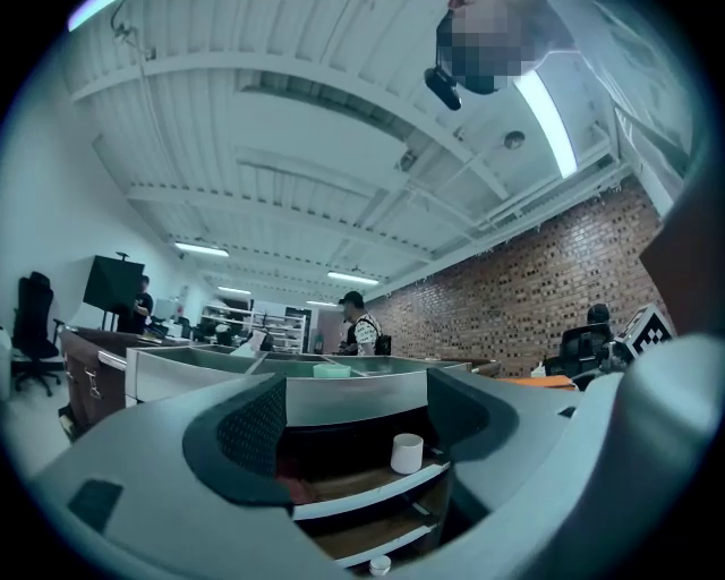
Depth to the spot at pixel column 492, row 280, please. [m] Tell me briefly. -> Somewhere near 2.29 m.
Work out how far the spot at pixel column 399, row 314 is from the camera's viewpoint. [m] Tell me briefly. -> Roughly 4.36 m.
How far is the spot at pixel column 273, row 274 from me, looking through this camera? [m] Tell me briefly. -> Close to 4.73 m.
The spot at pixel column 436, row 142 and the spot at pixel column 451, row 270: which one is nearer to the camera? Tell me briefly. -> Looks like the spot at pixel column 436, row 142.
